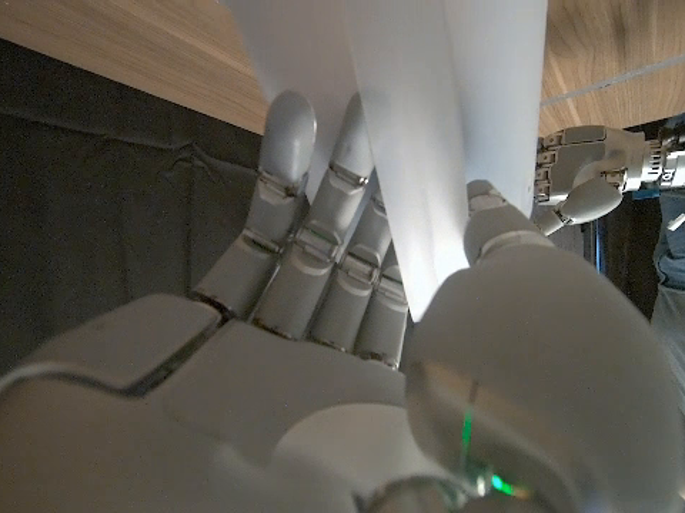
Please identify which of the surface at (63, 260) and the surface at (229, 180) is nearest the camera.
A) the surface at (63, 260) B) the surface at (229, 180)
A
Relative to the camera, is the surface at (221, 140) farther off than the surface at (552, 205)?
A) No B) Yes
B
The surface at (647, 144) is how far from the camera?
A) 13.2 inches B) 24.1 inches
A
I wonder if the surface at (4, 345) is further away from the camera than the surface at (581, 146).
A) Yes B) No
A
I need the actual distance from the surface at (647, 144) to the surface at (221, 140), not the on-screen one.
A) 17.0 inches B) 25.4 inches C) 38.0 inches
B
